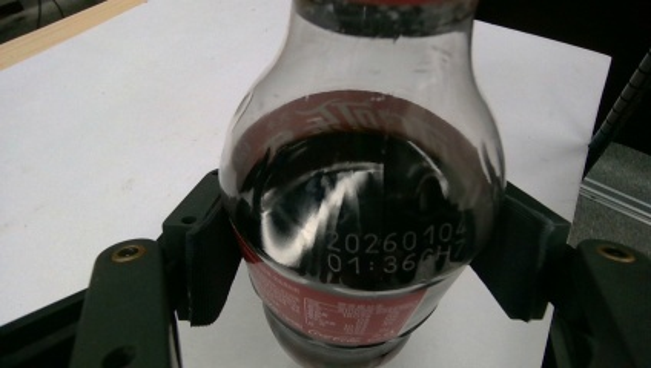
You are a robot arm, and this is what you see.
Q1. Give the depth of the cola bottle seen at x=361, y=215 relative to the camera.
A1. 6.5 cm

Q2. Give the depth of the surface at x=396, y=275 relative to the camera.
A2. 6.7 cm

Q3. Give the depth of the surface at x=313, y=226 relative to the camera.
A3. 6.6 cm

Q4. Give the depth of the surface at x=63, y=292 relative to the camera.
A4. 19.3 cm

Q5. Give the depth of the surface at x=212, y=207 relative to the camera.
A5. 8.4 cm

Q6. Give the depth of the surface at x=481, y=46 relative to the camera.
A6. 35.9 cm

